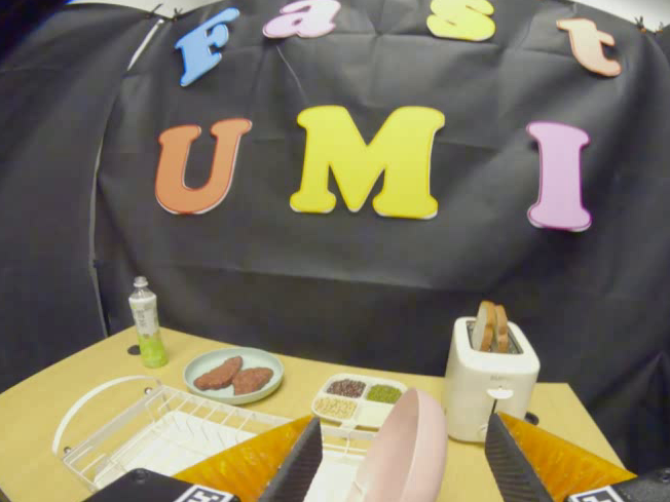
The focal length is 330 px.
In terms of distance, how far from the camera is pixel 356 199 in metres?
0.752

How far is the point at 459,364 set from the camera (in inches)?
16.18

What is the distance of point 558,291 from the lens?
0.642 meters

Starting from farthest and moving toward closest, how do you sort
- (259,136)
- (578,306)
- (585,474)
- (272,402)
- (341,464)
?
1. (259,136)
2. (578,306)
3. (272,402)
4. (341,464)
5. (585,474)

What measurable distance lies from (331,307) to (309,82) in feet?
2.170

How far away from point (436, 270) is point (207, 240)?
0.598 m

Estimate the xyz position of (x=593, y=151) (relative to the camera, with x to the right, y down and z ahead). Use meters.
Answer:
(0.600, -0.315, 0.591)

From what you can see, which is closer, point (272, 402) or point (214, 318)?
point (272, 402)

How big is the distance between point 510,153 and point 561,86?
0.301 metres

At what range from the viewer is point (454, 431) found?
0.401 meters

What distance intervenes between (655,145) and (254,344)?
1.269 meters

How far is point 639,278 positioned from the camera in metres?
0.563

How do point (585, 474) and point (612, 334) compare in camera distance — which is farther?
point (612, 334)

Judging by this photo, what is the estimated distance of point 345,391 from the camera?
1.814ft

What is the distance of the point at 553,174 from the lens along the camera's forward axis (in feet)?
2.069

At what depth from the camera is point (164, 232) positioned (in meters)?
0.887

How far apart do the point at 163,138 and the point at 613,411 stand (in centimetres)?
165.2

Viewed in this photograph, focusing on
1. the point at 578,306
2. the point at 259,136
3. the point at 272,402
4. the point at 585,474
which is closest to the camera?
the point at 585,474

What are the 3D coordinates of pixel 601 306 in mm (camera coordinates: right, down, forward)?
(643, 138, 604)

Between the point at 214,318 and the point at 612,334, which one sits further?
the point at 214,318

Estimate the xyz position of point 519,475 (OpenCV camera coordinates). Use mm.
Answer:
(56, 84, 70)

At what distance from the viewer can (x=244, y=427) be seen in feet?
1.423

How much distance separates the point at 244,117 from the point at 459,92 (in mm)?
548
